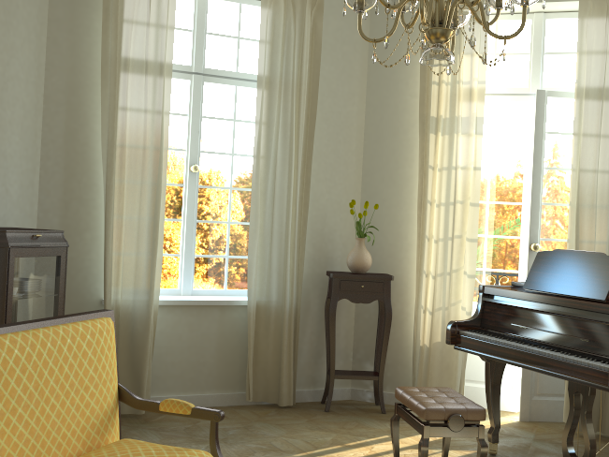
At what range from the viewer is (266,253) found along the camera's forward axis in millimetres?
6717

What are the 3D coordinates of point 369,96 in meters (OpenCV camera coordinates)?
(0.56, -1.14, 7.20)

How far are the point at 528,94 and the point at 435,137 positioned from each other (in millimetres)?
961

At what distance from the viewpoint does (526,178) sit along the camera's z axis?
703 cm

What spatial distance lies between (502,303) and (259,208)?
2.14m

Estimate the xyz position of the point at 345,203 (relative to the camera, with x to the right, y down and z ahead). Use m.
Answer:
(0.36, -0.21, 7.16)

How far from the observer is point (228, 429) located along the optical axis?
6.01 m

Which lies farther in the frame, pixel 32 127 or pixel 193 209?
pixel 193 209

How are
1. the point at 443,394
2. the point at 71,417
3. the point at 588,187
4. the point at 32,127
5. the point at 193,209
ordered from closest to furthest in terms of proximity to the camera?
the point at 71,417 < the point at 443,394 < the point at 32,127 < the point at 588,187 < the point at 193,209

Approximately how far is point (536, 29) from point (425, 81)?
108 centimetres

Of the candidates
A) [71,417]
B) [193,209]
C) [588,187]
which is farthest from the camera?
[193,209]

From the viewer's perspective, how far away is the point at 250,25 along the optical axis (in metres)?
7.07

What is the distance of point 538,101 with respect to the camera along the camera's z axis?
6.70 meters

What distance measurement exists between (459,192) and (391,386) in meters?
1.76

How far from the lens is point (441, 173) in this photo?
678cm

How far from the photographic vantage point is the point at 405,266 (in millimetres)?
7081

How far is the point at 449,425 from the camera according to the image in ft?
14.7

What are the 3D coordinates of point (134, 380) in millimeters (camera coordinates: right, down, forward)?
(-1267, 1131, 6197)

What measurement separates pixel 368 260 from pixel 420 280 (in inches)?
19.4

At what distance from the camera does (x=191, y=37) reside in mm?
6861

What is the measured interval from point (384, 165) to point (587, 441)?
296 centimetres

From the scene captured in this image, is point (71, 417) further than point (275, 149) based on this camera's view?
No
